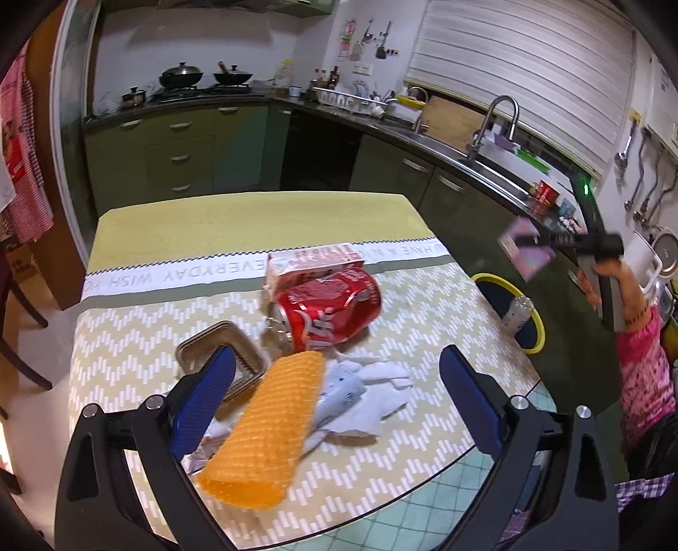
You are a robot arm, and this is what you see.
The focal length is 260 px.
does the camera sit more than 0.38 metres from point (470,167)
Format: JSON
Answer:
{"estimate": true}
